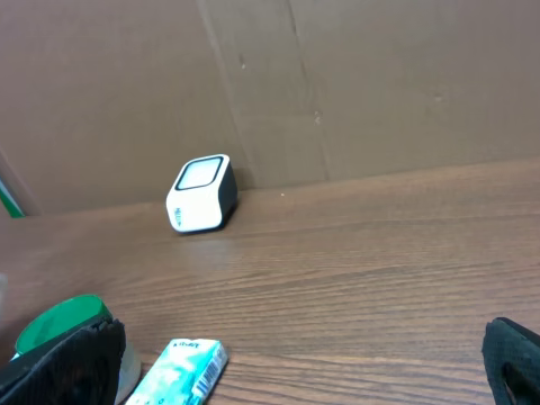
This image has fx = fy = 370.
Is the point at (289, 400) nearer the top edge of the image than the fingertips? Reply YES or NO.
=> NO
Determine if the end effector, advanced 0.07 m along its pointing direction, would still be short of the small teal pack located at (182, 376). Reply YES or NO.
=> YES
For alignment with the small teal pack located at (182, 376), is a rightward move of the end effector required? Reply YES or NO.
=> NO
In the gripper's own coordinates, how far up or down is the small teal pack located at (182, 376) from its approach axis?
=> down: 0.181 m
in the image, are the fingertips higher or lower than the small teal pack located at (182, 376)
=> higher
